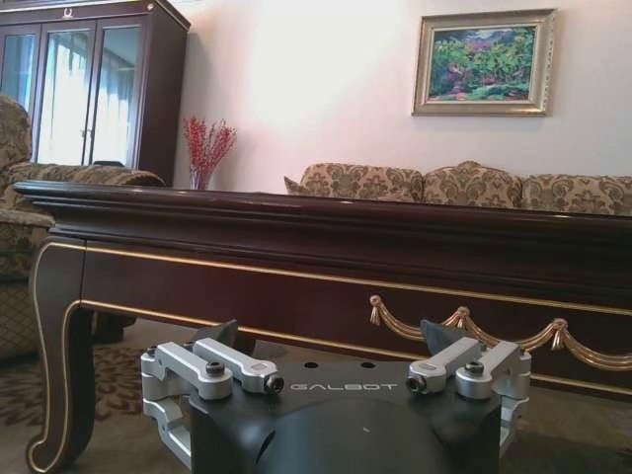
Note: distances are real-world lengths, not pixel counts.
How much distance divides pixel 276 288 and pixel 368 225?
0.161 meters

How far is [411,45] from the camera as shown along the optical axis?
2551mm

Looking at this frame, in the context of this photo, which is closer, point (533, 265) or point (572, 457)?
point (533, 265)

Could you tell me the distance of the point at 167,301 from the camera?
1.981 feet

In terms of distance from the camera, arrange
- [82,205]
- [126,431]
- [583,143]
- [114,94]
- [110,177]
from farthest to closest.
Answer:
[114,94], [583,143], [110,177], [126,431], [82,205]

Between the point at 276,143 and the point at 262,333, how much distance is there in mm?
2385

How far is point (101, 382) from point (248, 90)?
2357mm

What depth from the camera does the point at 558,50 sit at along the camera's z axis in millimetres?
2305

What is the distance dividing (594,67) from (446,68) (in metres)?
0.832

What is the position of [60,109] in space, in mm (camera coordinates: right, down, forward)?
(-1891, -992, 2899)

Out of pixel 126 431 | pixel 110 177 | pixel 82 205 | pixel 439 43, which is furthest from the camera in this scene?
pixel 439 43

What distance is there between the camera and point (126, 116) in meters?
2.726

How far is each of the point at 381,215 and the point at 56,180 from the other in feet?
4.745

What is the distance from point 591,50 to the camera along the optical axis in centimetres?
225.8

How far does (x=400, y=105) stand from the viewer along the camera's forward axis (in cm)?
255.6

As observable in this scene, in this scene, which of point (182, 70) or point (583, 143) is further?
point (182, 70)

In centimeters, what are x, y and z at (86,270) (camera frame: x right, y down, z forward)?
(-38.0, 5.1, 65.1)

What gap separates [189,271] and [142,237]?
98mm

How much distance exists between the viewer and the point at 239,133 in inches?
113.19

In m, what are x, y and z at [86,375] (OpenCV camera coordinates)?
(-0.406, 0.247, 0.694)

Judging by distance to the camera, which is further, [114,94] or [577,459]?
[114,94]

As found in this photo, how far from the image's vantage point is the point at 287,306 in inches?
21.57

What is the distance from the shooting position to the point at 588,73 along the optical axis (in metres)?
2.257
